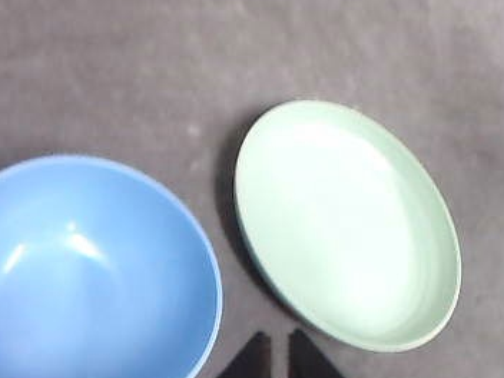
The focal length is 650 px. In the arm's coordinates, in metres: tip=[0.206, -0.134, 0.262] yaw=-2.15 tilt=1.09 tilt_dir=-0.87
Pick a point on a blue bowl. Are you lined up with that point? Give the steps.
Blue bowl: at (78, 294)
Spot straight below the gripper: below the image
Error right in the image ≈ -0.002 m
Error up in the image ≈ 0.126 m
Image right, in the arm's axes = (cos(yaw), sin(yaw)) = (cos(-2.15), sin(-2.15)) = (-0.547, -0.837)
Image up, in the arm's axes = (-sin(yaw), cos(yaw)) = (0.837, -0.547)
Move = error right × image right + error up × image up = -0.002 × (-0.547, -0.837) + 0.126 × (0.837, -0.547) = (0.107, -0.067) m
Goal = tip + move = (0.206, -0.134) + (0.107, -0.067) = (0.313, -0.201) m
Distance to move = √(0.107² + (-0.067)²) = 0.126 m
Lined up (within 0.02 m)? 0.126 ≥ 0.02, so no
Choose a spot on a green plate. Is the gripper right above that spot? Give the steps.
Green plate: at (345, 221)
Spot straight below the gripper: below the image
Error right in the image ≈ 0.180 m
Error up in the image ≈ 0.234 m
Image right, in the arm's axes = (cos(yaw), sin(yaw)) = (cos(-2.15), sin(-2.15)) = (-0.547, -0.837)
Image up, in the arm's axes = (-sin(yaw), cos(yaw)) = (0.837, -0.547)
Move = error right × image right + error up × image up = 0.180 × (-0.547, -0.837) + 0.234 × (0.837, -0.547) = (0.097, -0.279) m
Goal = tip + move = (0.206, -0.134) + (0.097, -0.279) = (0.303, -0.413) m
Distance to move = √(0.097² + (-0.279)²) = 0.295 m
Lined up (within 0.02 m)? 0.295 ≥ 0.02, so no
